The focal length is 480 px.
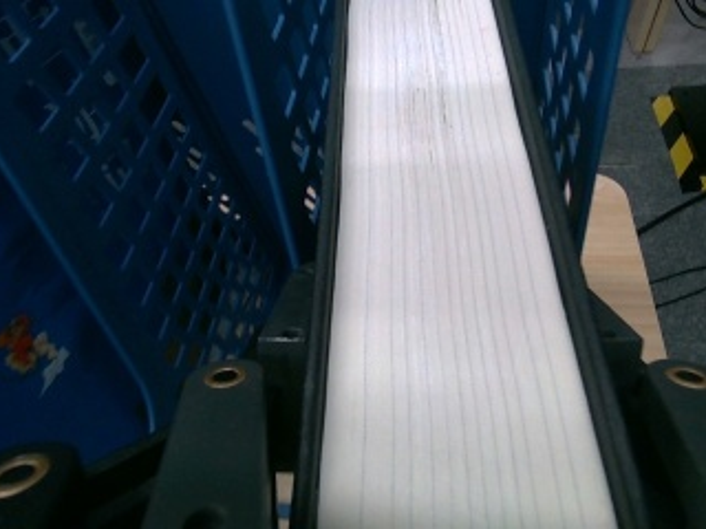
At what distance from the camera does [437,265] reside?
0.078m

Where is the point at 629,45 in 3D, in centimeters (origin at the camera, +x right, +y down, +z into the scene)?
(80.6, -63.9, 132.9)

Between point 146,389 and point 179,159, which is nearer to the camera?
point 146,389

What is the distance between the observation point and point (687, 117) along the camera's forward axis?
1.127 meters

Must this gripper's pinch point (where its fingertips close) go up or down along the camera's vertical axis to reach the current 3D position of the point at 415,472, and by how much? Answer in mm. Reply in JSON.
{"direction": "down", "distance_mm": 21}

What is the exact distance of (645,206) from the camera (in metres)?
1.041

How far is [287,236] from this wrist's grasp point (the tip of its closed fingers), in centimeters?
4.8

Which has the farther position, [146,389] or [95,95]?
[146,389]

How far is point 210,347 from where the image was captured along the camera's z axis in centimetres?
25.8

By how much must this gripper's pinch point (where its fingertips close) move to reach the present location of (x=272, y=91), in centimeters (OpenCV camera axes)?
(-3.7, -5.1, 1.4)

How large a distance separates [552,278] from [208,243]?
8.31 inches

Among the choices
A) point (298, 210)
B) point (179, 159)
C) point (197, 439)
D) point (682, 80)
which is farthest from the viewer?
point (682, 80)

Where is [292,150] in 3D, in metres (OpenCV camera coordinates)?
(-0.017, -0.033, 0.140)

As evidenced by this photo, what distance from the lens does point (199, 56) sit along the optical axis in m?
0.222

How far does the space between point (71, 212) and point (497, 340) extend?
0.154 meters

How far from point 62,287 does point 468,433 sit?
7.82 inches

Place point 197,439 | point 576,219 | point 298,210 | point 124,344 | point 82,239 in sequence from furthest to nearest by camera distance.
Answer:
point 124,344 > point 82,239 > point 298,210 > point 576,219 > point 197,439

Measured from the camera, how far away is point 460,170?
0.286ft

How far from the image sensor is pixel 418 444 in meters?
0.064

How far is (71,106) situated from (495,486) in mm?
177

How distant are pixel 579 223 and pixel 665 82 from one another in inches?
57.10

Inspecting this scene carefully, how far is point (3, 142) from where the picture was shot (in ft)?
0.475

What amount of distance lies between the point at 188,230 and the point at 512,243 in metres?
0.194

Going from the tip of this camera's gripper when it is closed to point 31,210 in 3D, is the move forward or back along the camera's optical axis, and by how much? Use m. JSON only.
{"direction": "forward", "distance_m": 0.043}

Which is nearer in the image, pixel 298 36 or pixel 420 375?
pixel 420 375

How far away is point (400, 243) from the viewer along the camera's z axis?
0.081 m

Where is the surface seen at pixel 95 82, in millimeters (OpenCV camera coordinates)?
(-92, -66, 179)
